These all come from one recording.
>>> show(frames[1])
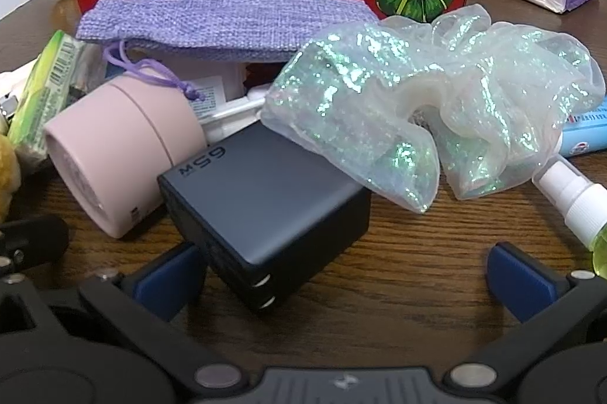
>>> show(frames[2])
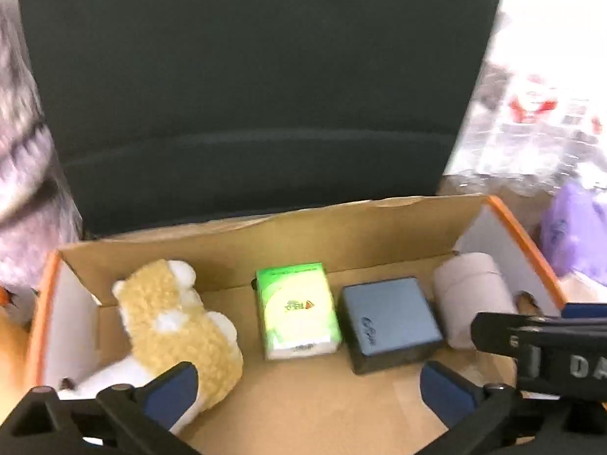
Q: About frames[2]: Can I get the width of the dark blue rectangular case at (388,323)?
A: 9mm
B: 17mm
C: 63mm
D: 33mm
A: C
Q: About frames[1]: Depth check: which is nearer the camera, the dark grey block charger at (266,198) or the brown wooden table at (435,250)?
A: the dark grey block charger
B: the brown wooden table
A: A
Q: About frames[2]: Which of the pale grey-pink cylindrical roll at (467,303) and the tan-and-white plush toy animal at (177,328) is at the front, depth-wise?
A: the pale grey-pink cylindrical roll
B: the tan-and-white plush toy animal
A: B
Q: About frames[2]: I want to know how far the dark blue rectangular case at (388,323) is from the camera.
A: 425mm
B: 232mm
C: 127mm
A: B
